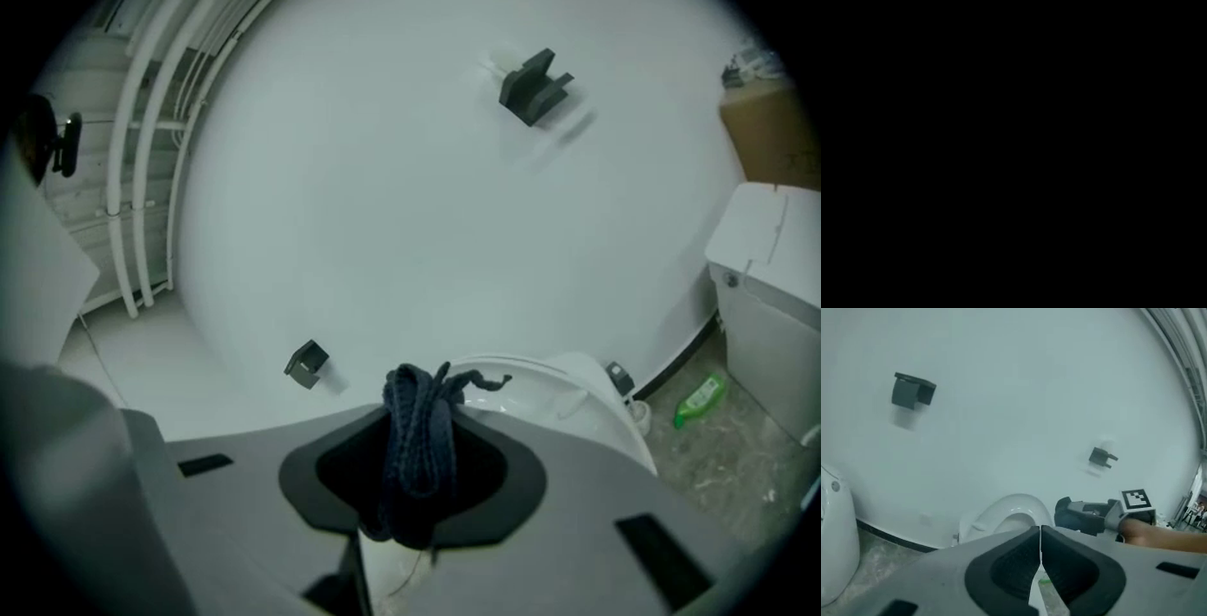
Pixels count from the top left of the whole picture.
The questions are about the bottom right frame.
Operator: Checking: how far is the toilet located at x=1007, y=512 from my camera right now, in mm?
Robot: 436
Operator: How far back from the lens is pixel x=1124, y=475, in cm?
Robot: 88
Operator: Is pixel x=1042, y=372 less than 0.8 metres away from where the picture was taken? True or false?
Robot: true
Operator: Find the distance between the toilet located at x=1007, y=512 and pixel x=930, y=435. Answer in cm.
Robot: 52
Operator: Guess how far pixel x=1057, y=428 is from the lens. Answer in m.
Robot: 0.69
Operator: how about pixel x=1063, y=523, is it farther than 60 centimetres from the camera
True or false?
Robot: false
